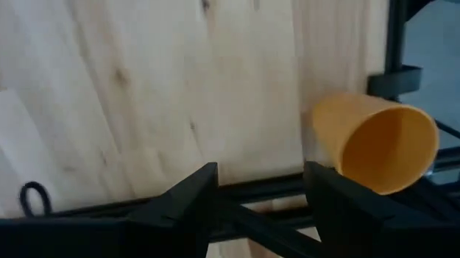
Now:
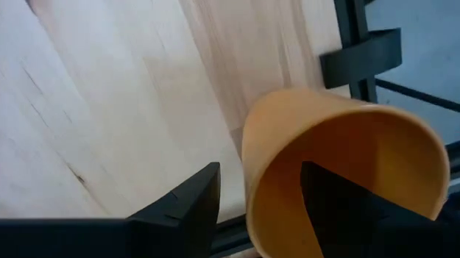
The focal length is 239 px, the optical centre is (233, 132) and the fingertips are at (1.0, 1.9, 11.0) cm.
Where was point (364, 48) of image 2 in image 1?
[397, 76]
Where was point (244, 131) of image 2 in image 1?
[314, 114]
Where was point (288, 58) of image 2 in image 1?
[349, 74]
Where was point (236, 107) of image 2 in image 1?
[307, 99]
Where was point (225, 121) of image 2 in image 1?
[298, 106]
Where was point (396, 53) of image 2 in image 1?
[416, 83]
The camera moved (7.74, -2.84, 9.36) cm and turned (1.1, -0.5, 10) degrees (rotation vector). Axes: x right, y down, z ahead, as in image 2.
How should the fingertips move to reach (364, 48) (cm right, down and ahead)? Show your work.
Match in image 1: (397, 76)
Lens distortion: small, but the point shifts too little to triangulate reliably
Depth ≈ 16.1 cm
Right of the camera ≈ 9.0 cm
Down from the camera ≈ -5.7 cm
From the fingertips = (right, down, depth) − fingertips = (9.0, -5.7, 16.1) − (1.0, 1.9, 11.0) = (8.0, -7.6, 5.1) cm
Between the fingers? no
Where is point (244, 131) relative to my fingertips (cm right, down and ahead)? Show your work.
Match in image 1: (314, 114)
Lens distortion: small
Corrected for the turn = (314, 114) rotated by (-1.1, 0.5, -10) degrees = (312, 105)
Parallax in x = 312 − 244 = 68 px
Pixels from centre = 312 − 233 = 79 px
Depth = (focal length × move right − pixels from centre × move ahead) / parallax = (239 × 7.74 − 79 × 9.36) / 68 = (1849.86 − 739.44) / 68 = 1110.42 / 68 = 16.3 cm
Right of the camera = (x − centre x) × depth / focal length = (244 − 233) × 16.3 / 239 = 0.8 cm
Down from the camera = (y − centre y) × depth / focal length = (131 − 132) × 16.3 / 239 = -0.1 cm
From the fingertips = (right, down, depth) − fingertips = (0.8, -0.1, 16.3) − (1.0, 1.9, 11.0) = (-0.2, -2.0, 5.3) cm
Between the fingers? no
